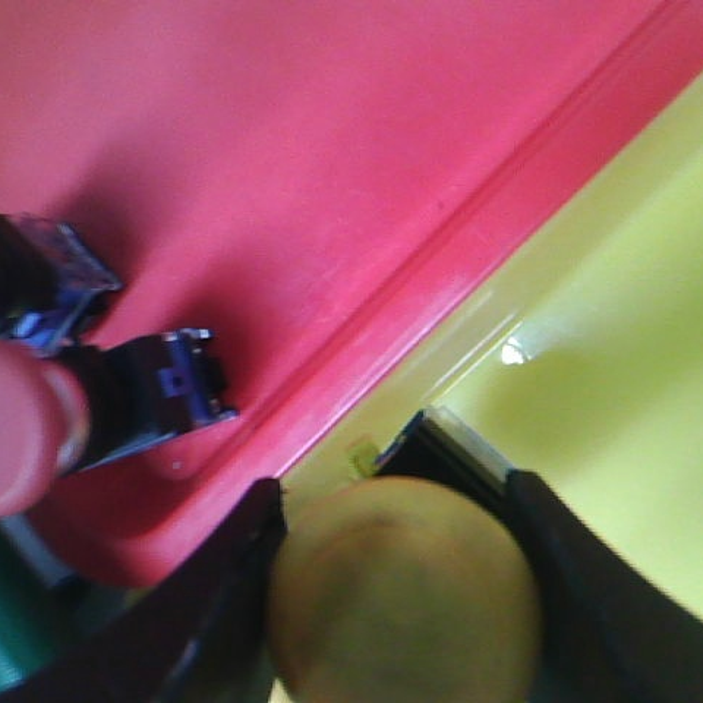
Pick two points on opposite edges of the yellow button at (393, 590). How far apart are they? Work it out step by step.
True span ≈ 3.4 cm
Opposite edges: (271, 590), (536, 590)
Span in pixels = 536 - 271 = 265 px
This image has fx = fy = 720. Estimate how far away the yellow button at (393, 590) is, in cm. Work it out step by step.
Depth = focal length · true span / span in pixels = 720 · 3.4 / 265 = 9.2 cm
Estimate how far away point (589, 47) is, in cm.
19.3
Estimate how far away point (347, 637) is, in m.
0.089
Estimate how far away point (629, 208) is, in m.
0.192
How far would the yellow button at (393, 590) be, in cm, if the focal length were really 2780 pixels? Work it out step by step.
Depth = focal length · true span / span in pixels = 2780 · 3.4 / 265 = 35.7 cm
